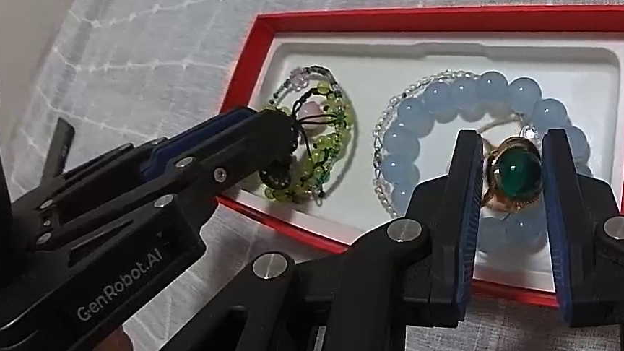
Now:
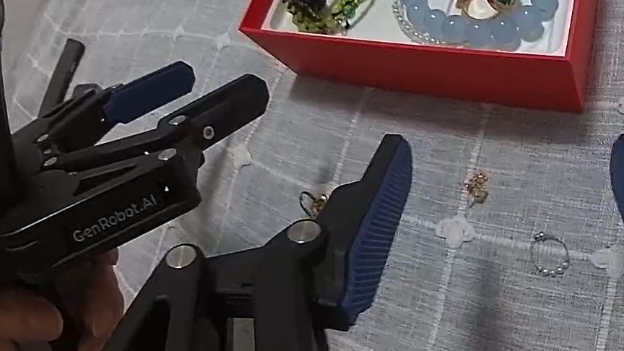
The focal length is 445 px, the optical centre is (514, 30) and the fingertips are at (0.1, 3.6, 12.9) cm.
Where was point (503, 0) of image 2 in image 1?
[520, 194]
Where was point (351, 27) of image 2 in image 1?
[326, 196]
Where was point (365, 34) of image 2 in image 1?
[342, 212]
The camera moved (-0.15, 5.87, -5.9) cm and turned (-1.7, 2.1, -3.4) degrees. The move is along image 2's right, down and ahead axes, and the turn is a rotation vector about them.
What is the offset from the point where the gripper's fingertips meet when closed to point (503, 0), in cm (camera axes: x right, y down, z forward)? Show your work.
Same point in image 1: (520, 194)
Lens distortion: small
With the camera's turn undone = (520, 194) rotated by (1.7, -2.1, 3.4) degrees = (494, 179)
Shift in y = 179 - 0 = 179 px
Pixels from centre = 179 - 30 = 149 px
Depth = (focal length * move down - pixels from centre * move ahead) / shift = (445 * 5.87 - 149 * (-5.9)) / 179 = (2612.15 - (-879.1)) / 179 = 3491.25 / 179 = 19.5 cm
Right of the camera = (x - centre x) * depth / focal length = (503 - 514) * 19.5 / 445 = -0.5 cm
Down from the camera = (y - centre y) * depth / focal length = (0 - 30) * 19.5 / 445 = -1.3 cm
Offset = (right, down, depth) - fingertips = (-0.5, -1.3, 19.5) - (0.1, 3.6, 12.9) = (-0.6, -4.9, 6.6) cm
Would closing now pinch that exact spot? no
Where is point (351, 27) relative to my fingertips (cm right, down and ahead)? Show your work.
Same point in image 1: (326, 196)
Lens distortion: too large to triangulate
Depth by eye: about 21.8 cm
Right of the camera: about -8.4 cm
Down from the camera: about -0.1 cm
Offset = (right, down, depth) - fingertips = (-8.4, -0.1, 21.8) - (0.1, 3.6, 12.9) = (-8.5, -3.7, 8.9) cm
Would closing now pinch that exact spot? no
